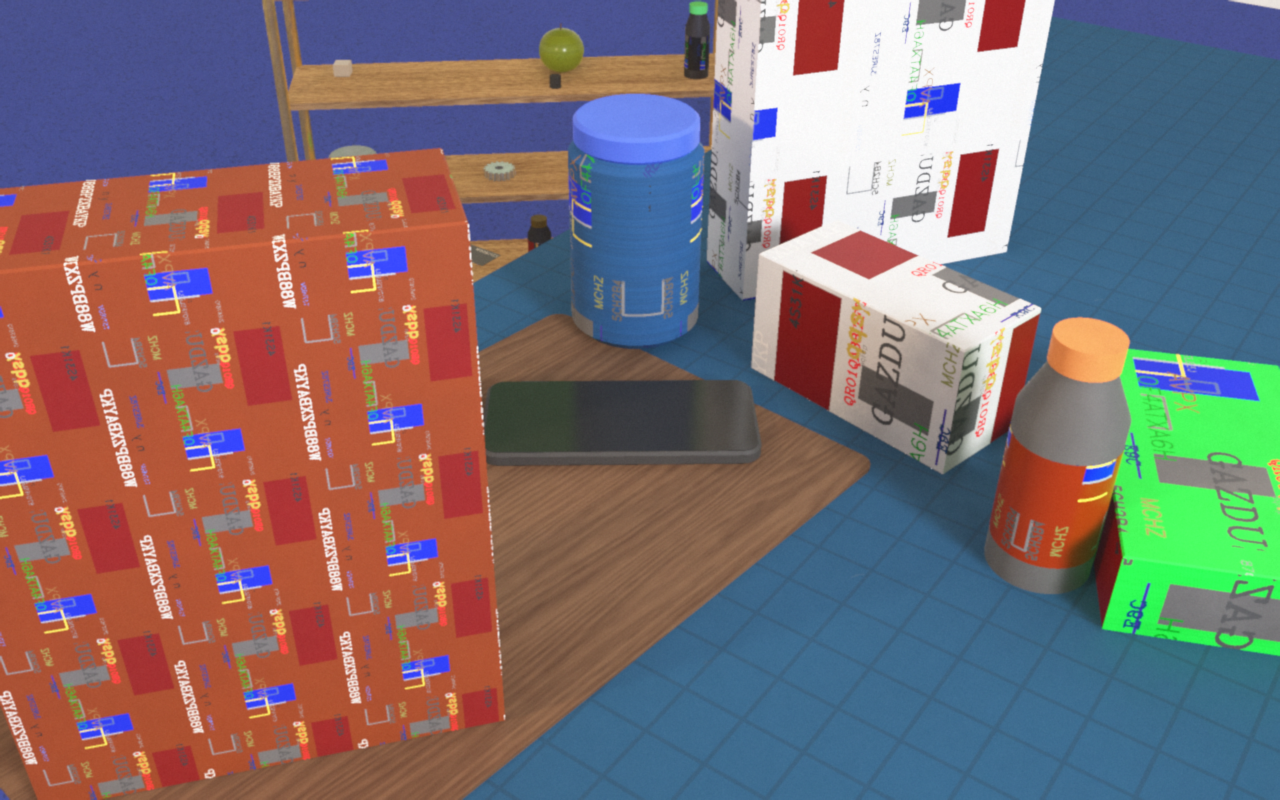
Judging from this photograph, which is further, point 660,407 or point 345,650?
point 660,407

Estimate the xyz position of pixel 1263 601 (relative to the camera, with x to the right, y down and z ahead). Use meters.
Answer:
(0.256, 0.083, 0.513)

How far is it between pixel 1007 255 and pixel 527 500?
1.318 ft

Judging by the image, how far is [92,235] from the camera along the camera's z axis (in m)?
0.361

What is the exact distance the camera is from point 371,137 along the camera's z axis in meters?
3.344

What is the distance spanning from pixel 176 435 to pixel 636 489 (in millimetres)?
272

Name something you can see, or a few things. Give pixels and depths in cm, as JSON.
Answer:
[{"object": "bottle", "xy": [1061, 461], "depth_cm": 51.9}, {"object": "box", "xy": [892, 342], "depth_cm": 62.2}]

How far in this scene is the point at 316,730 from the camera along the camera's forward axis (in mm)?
467

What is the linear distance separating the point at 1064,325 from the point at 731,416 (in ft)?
0.626

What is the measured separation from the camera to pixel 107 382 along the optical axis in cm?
36.9

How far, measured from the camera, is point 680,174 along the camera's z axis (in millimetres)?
667

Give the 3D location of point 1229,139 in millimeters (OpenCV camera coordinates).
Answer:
(474, -209, 1006)

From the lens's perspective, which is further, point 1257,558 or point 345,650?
point 1257,558

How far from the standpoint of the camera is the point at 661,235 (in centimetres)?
68.1

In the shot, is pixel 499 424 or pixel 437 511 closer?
pixel 437 511

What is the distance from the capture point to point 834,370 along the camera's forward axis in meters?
0.661

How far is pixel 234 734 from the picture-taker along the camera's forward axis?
1.500ft

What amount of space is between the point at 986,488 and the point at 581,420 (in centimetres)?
20.7
